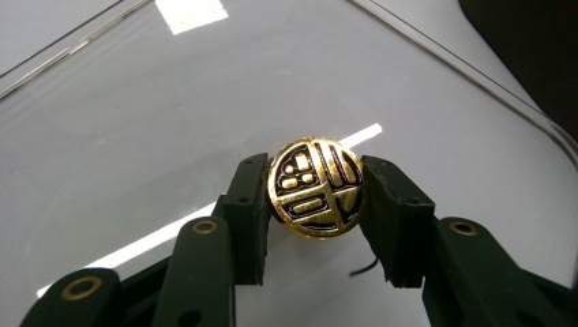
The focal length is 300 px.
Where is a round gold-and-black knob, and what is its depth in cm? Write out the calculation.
Pixel: (315, 187)
Opposite edges: (309, 236), (321, 138)
Size in the image = sqrt((321 - 309)**2 + (236 - 138)**2) = 99 px
True size ~ 3.0 cm
Distance = focal length * true size / size in the image = 300 * 3.0 / 99 = 9.1 cm
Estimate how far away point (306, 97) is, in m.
0.147
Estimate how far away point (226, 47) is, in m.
0.150
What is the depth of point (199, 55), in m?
0.146
